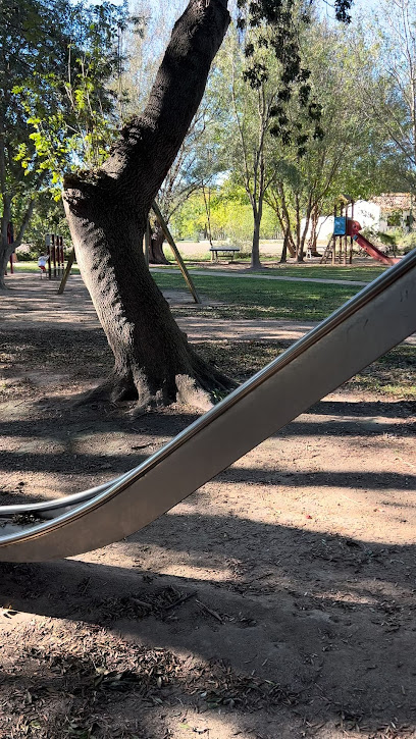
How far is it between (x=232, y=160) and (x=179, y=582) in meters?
29.0

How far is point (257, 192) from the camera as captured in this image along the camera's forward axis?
101ft

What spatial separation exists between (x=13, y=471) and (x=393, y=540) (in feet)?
7.04

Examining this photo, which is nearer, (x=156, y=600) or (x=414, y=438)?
(x=156, y=600)

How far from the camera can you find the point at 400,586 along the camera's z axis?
2414mm

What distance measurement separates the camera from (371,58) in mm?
28609

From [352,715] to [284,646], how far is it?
328mm

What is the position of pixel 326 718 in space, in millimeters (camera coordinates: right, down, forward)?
(305, 896, 1720)

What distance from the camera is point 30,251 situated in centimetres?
3712

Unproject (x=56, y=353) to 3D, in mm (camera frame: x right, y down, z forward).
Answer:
(-1693, -182, 7480)

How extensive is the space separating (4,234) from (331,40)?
18.3m

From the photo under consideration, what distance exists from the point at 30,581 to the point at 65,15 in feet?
41.1

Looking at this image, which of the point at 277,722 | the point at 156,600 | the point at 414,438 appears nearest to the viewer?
the point at 277,722

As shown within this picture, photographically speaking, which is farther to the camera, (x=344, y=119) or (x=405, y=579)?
(x=344, y=119)

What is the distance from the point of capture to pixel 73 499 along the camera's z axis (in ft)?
7.52

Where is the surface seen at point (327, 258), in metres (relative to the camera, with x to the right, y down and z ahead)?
(6.32, -5.87, 35.31)

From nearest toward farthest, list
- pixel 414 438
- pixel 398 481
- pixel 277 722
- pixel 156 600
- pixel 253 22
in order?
1. pixel 277 722
2. pixel 156 600
3. pixel 398 481
4. pixel 414 438
5. pixel 253 22

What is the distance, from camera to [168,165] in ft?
16.8

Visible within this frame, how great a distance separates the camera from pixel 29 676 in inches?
75.4

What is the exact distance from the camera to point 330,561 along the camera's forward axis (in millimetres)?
2643

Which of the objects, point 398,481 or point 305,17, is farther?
point 305,17

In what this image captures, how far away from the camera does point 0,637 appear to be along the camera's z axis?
2.12 m

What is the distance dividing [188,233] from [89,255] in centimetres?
7222
